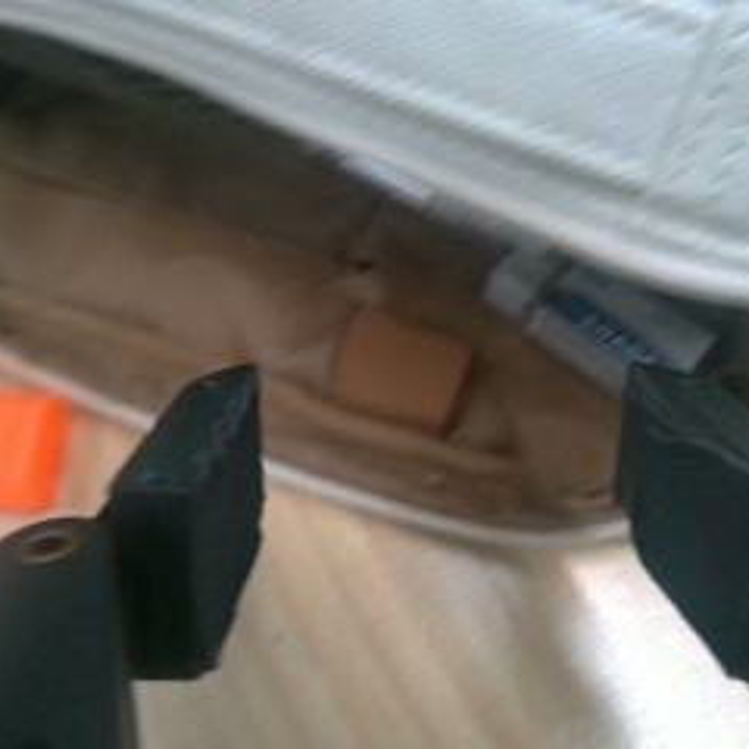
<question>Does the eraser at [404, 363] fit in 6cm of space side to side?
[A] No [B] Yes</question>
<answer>[B] Yes</answer>
